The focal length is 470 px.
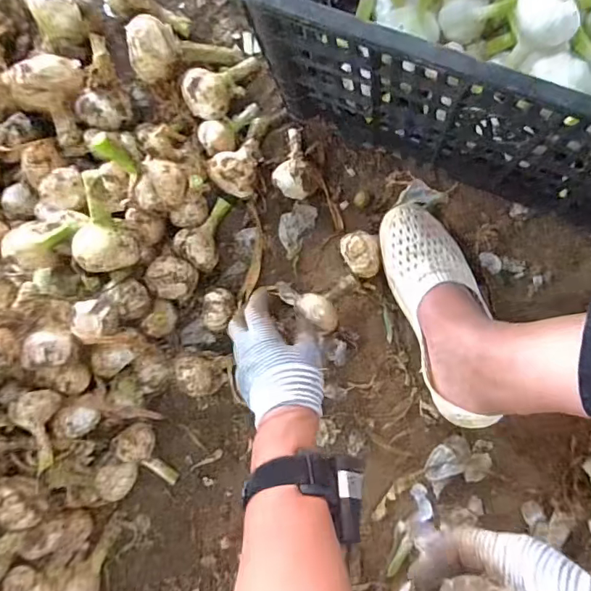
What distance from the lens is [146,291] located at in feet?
1.700

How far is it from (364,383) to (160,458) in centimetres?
24.9

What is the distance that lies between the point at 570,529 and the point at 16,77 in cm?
75.4

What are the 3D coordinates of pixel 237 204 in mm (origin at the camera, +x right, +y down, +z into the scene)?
(-68, -110, 558)

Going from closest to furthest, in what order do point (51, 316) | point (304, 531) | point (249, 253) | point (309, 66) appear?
point (304, 531), point (309, 66), point (51, 316), point (249, 253)

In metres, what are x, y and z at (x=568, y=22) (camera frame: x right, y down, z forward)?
(0.208, -0.208, 0.331)

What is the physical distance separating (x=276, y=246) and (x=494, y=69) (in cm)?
32.3

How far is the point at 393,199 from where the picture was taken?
0.534 m

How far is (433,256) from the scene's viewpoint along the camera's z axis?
45.9cm

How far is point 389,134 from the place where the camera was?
1.581 feet

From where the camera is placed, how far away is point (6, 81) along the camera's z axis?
51.5cm

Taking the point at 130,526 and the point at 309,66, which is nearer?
the point at 309,66

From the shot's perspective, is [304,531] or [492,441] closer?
[304,531]

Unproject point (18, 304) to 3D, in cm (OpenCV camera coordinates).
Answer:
(-26.0, 0.7, 46.4)

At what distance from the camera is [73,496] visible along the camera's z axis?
0.525 metres

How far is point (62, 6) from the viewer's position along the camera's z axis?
524 millimetres

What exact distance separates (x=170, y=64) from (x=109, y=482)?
47.1 cm

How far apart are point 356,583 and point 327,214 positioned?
15.97 inches

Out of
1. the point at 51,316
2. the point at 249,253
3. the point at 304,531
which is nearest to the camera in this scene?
the point at 304,531

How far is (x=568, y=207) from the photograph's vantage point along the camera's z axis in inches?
18.46

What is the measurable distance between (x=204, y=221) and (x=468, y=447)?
0.385m

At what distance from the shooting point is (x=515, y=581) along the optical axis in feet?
0.876

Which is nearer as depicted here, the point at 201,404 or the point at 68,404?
the point at 68,404
